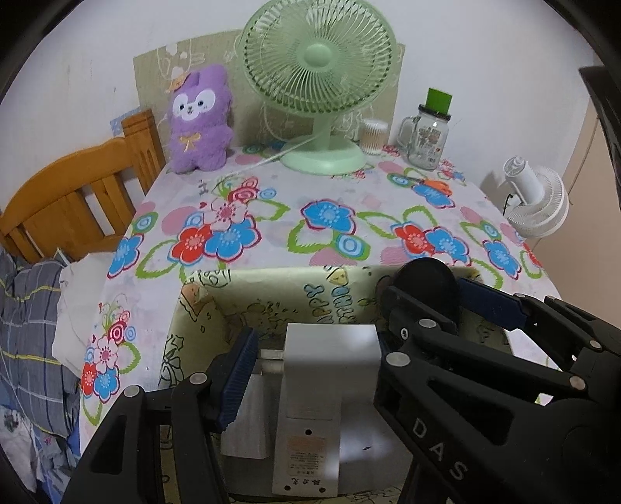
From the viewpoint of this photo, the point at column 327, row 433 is 13.3 cm away.
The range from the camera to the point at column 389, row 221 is 31.8 cm.
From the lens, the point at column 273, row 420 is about 14.0 cm away.
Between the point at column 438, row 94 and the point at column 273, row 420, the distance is 55.6 cm.
